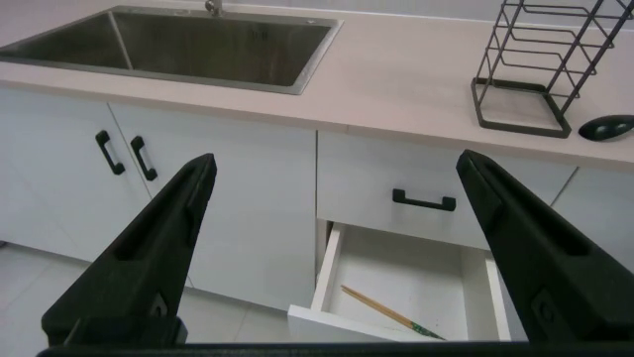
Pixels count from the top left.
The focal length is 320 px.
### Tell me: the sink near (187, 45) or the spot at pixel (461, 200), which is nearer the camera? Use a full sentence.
Checking the sink near (187, 45) against the spot at pixel (461, 200), the one with less depth is the spot at pixel (461, 200).

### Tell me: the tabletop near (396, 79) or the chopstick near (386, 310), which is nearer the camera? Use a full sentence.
Checking the tabletop near (396, 79) against the chopstick near (386, 310), the one with less depth is the tabletop.

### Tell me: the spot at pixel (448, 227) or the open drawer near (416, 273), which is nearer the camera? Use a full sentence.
Checking the spot at pixel (448, 227) against the open drawer near (416, 273), the one with less depth is the spot at pixel (448, 227).

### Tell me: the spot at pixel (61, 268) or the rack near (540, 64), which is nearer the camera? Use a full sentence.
Checking the spot at pixel (61, 268) against the rack near (540, 64), the one with less depth is the rack near (540, 64).

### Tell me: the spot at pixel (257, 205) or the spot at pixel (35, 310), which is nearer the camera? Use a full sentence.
Checking the spot at pixel (257, 205) against the spot at pixel (35, 310), the one with less depth is the spot at pixel (257, 205).

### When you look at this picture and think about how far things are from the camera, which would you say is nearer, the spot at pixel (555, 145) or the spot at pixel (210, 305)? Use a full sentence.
Of the two, the spot at pixel (555, 145) and the spot at pixel (210, 305), the one nearest the camera is the spot at pixel (555, 145).

